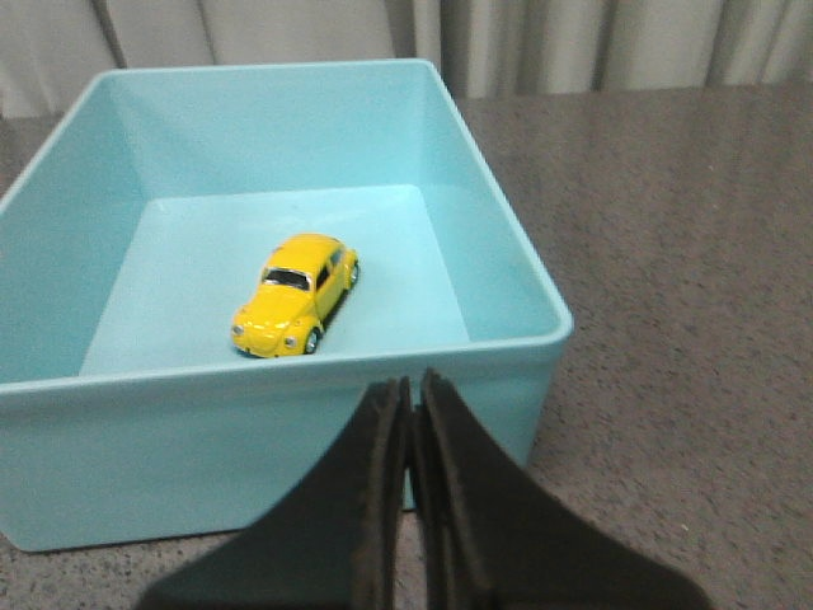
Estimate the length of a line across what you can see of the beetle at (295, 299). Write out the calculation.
True size: about 4.6 cm
Opposite edges: (261, 278), (328, 319)
Apparent size = sqrt((328 - 261)^2 + (319 - 278)^2) = 79 px
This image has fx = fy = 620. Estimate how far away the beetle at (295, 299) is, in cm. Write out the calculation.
Distance = focal length * true size / apparent size = 620 * 4.6 / 79 = 36.1 cm
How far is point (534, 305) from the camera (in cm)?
25.8
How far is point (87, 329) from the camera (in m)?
0.365
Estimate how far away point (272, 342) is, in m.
0.337
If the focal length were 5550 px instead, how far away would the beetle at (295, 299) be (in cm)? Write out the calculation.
Distance = focal length * true size / apparent size = 5550 * 4.6 / 79 = 323.2 cm
